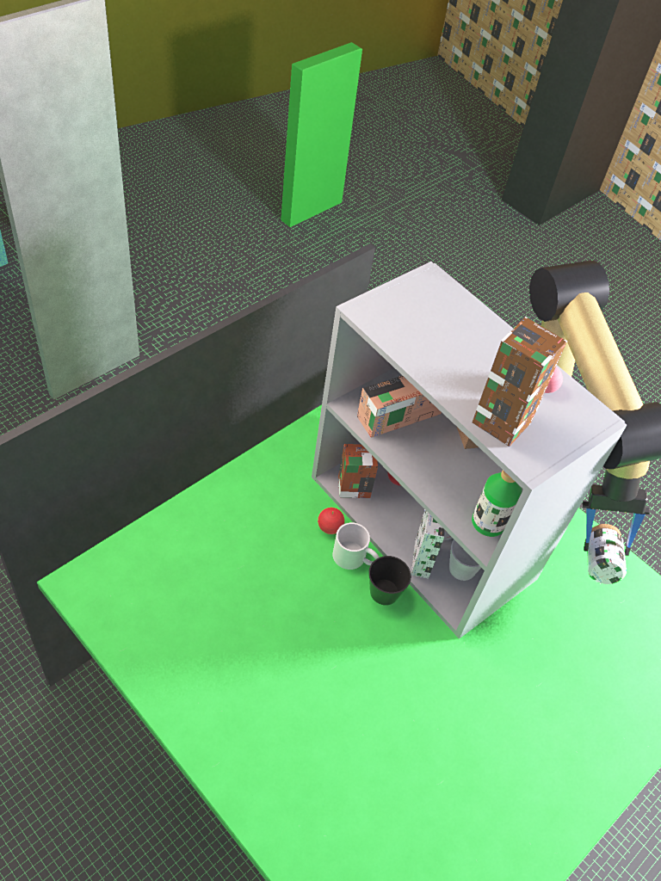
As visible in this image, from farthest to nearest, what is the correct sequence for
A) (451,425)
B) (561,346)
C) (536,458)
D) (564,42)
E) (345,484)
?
(564,42), (345,484), (451,425), (536,458), (561,346)

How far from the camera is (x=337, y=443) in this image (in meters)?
1.980

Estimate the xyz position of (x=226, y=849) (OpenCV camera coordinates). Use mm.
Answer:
(-270, 1066, 2266)

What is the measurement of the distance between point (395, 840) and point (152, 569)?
72.6 centimetres

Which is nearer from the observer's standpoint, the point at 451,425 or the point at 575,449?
the point at 575,449

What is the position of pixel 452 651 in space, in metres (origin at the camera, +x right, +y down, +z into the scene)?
(0.252, 0.438, 1.802)

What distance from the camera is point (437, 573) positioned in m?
1.899

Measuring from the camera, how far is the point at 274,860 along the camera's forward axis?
1519 millimetres

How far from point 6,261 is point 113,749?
81.86 inches

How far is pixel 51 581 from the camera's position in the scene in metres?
1.808

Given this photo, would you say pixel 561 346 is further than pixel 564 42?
No

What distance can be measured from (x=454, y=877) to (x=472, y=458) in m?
0.774

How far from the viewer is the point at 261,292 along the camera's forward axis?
3601mm

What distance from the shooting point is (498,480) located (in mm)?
1563

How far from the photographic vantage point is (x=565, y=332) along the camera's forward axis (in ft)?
5.557

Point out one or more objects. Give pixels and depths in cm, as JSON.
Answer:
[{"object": "cup", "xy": [388, 579], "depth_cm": 188.5}]

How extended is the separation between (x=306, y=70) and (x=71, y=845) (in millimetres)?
2747

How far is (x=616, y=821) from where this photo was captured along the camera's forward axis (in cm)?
241.3
